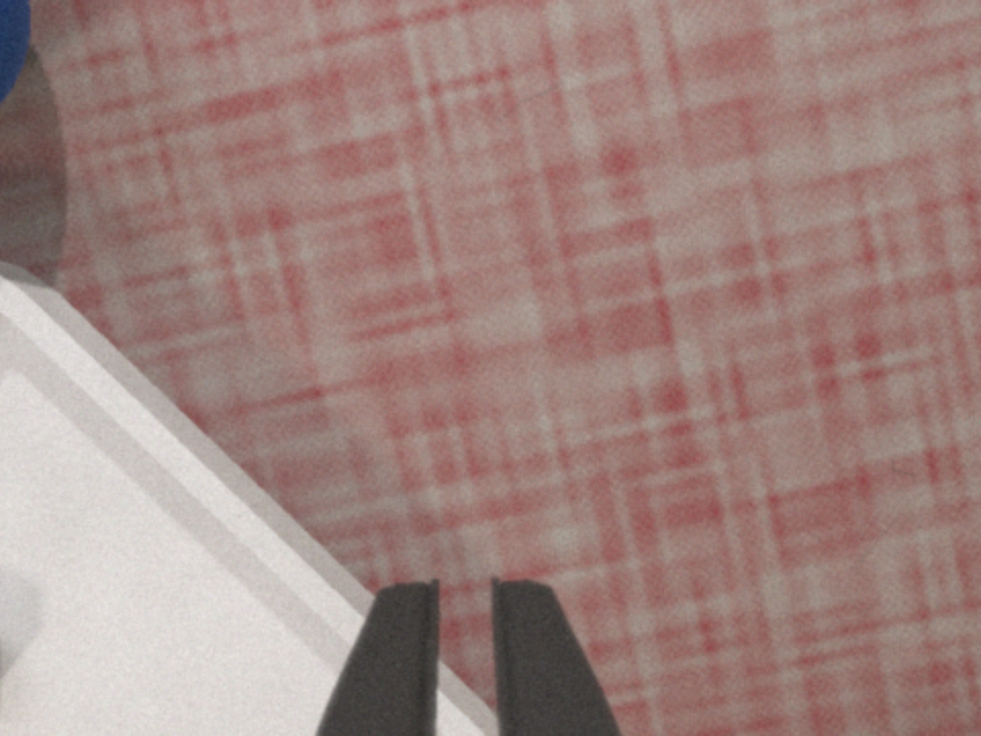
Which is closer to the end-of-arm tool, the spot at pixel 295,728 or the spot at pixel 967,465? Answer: spot at pixel 295,728
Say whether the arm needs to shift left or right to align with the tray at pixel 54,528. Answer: left
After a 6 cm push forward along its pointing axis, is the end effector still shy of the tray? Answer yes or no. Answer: Yes.
